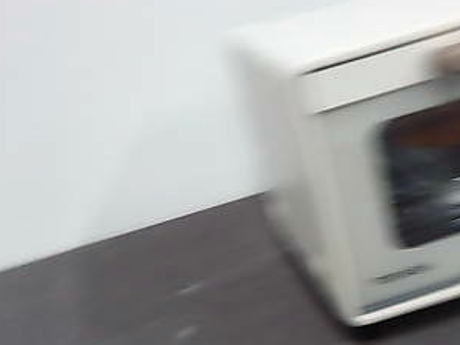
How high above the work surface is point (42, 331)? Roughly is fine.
0 inches
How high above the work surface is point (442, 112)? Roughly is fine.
6 inches
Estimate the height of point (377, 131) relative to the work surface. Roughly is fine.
6 inches
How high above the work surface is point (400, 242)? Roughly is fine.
3 inches
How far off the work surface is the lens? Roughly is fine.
11 inches
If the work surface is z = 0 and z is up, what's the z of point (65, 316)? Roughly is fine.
0 inches
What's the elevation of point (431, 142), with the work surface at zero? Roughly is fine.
5 inches
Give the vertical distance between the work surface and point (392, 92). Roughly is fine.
7 inches
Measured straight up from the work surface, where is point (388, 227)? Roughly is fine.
4 inches
